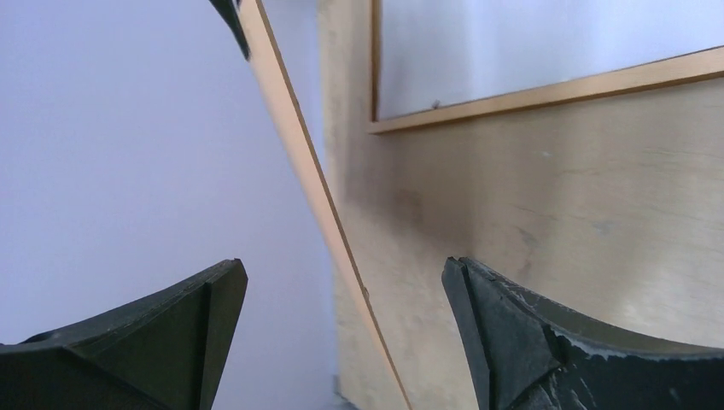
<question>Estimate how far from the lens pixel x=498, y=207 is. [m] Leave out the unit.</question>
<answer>0.395</answer>
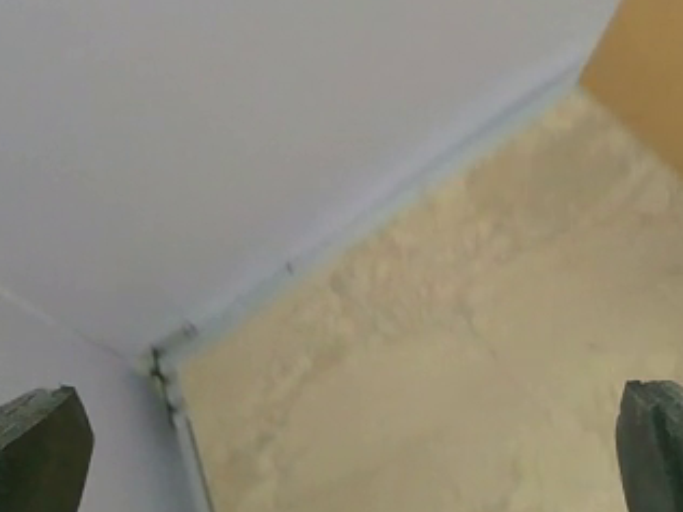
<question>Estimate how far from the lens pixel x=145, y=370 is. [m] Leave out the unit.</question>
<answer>0.770</answer>
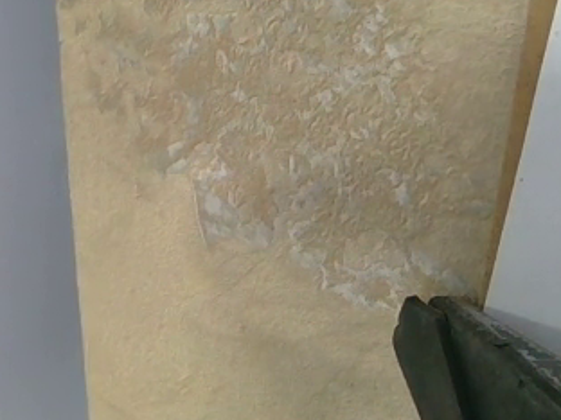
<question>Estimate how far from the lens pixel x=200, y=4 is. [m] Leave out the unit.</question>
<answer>0.174</answer>
